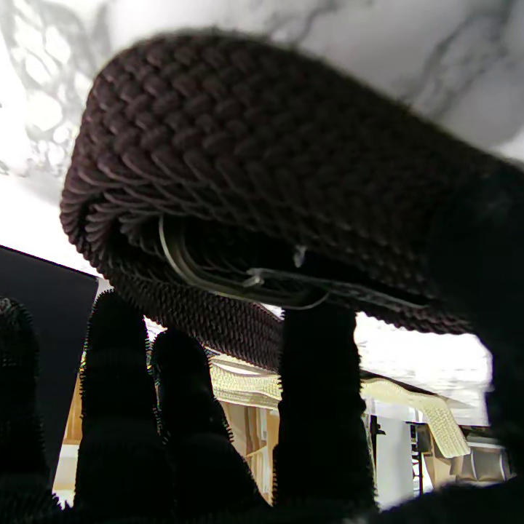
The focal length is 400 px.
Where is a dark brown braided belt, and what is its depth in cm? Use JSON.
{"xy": [260, 180], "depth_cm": 7.2}
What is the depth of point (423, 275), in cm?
7.9
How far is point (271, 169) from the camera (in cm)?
7.2
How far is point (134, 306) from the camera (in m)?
0.14
